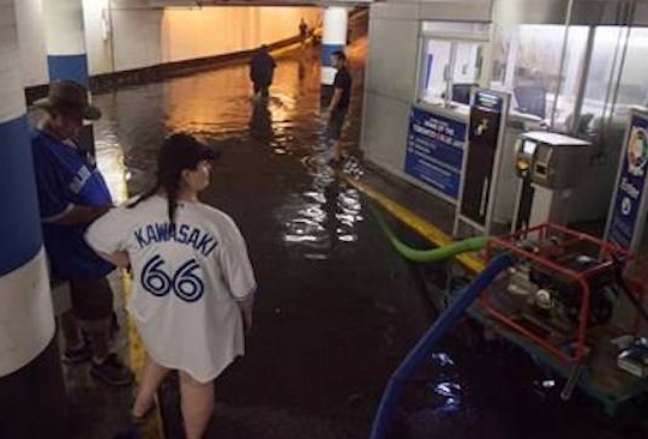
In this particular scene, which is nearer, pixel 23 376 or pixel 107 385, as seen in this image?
pixel 23 376

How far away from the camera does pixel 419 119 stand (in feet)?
28.6

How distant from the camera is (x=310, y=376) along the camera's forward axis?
430 centimetres

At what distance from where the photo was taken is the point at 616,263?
4020 millimetres

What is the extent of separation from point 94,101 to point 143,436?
15209 millimetres

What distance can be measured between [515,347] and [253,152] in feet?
23.4

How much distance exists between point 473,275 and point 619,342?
2178 mm

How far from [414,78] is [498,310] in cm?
519

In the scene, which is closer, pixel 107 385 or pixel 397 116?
pixel 107 385

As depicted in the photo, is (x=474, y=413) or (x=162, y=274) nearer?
(x=162, y=274)

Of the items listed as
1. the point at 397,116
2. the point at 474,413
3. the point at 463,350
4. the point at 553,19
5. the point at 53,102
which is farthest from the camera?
the point at 397,116

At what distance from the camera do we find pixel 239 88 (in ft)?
65.7

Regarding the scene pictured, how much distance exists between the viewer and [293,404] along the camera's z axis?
398cm

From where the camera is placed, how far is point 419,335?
498cm

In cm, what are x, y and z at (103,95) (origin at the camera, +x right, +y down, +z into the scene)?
(-699, -394, 1823)

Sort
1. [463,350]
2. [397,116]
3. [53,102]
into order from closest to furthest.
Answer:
1. [53,102]
2. [463,350]
3. [397,116]

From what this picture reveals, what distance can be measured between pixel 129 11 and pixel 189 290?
71.4 feet

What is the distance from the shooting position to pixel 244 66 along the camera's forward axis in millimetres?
27904

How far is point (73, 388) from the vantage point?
3.77 meters

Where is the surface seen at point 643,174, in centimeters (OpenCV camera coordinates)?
(281, -40, 524)

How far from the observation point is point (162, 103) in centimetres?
1635

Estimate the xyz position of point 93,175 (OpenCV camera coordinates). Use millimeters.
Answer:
(-1431, -271, 3563)

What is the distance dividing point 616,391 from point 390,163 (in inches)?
259
